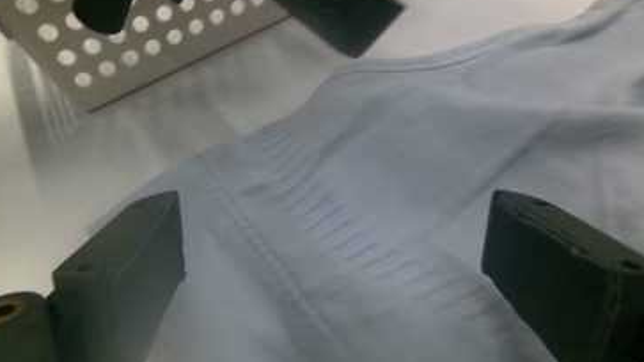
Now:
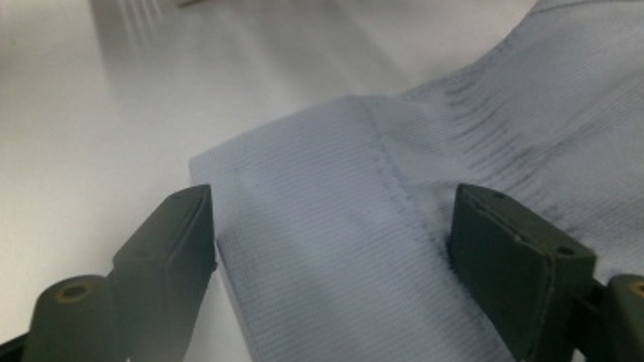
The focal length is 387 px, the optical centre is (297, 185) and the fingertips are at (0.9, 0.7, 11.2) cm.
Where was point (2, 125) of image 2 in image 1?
out of view
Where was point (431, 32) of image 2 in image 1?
[269, 107]
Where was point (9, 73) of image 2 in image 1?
out of view
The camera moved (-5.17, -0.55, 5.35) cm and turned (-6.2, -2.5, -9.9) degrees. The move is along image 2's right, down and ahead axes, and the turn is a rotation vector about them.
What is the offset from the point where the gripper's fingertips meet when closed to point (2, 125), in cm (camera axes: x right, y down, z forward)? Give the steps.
Same point in image 1: out of view, so can't triangulate
Depth by eye ≈ 15.9 cm
Right of the camera ≈ -12.3 cm
Down from the camera ≈ -2.5 cm
Offset = (right, down, depth) - fingertips = (-12.3, -2.5, 15.9) - (0.9, 0.7, 11.2) = (-13.2, -3.2, 4.7) cm
Between the fingers? no
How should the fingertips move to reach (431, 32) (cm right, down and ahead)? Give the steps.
Same point in image 1: (269, 107)
Lens distortion: small
With the camera's turn undone = (269, 107) rotated by (6.2, 2.5, 9.9) degrees = (303, 60)
Parallax in x = 303 - 431 = -128 px
Pixels from centre = 303 - 297 = 6 px
Depth = (focal length * move right - pixels from centre * move ahead) / parallax = (387 * (-5.17) - 6 * 5.35) / (-128) = (-2000.79 - 32.1) / (-128) = -2032.89 / (-128) = 15.9 cm
Right of the camera = (x - centre x) * depth / focal length = (431 - 297) * 15.9 / 387 = 5.5 cm
Down from the camera = (y - centre y) * depth / focal length = (32 - 185) * 15.9 / 387 = -6.3 cm
Offset = (right, down, depth) - fingertips = (5.5, -6.3, 15.9) - (0.9, 0.7, 11.2) = (4.6, -7.0, 4.7) cm
Between the fingers? no
